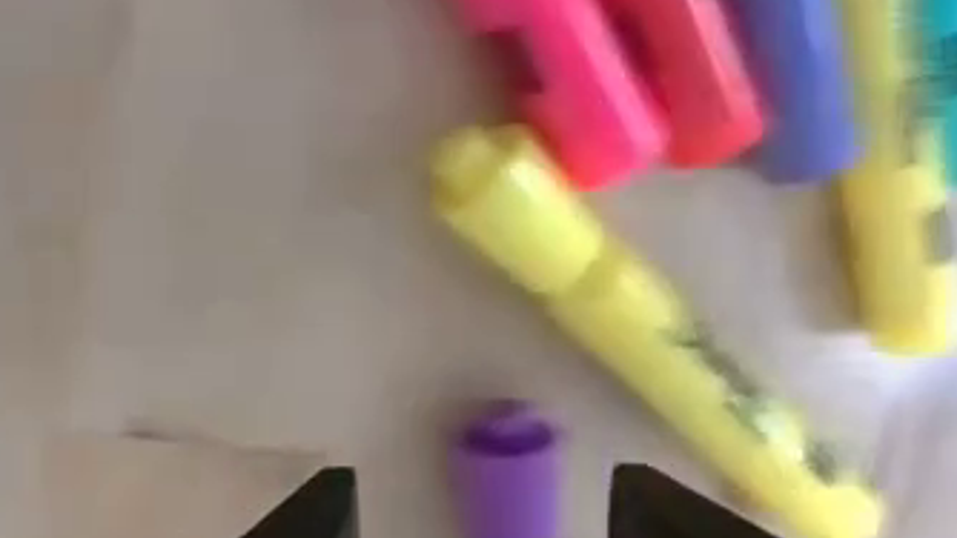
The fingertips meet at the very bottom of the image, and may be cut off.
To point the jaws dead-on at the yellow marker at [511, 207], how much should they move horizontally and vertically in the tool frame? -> Move the gripper 0.4cm right and 2.8cm up.
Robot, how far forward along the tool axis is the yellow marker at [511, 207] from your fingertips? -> Approx. 4.8cm.
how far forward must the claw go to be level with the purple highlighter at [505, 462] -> I'd say 5.1cm.
